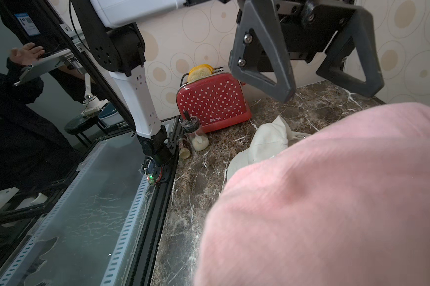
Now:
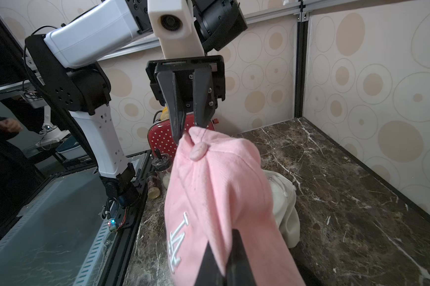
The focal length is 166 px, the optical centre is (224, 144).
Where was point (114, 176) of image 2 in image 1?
[149, 137]
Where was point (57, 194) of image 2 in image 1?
[104, 154]
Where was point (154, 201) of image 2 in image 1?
[185, 161]
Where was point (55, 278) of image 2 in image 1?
[110, 218]
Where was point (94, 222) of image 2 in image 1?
[135, 177]
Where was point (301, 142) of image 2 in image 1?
[339, 103]
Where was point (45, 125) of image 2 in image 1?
[87, 95]
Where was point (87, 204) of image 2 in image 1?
[128, 162]
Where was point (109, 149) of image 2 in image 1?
[143, 109]
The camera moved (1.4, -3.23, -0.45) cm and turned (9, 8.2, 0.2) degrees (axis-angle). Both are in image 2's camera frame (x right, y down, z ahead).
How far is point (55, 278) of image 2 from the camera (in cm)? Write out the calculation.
Same point in image 1: (110, 218)
Lens distortion: small, but non-square pixels can throw off triangulation
Depth by eye: about 42.7 cm
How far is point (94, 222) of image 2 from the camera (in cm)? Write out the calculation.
Same point in image 1: (135, 177)
Lens distortion: small, but non-square pixels can throw off triangulation
Depth by eye: about 54.6 cm
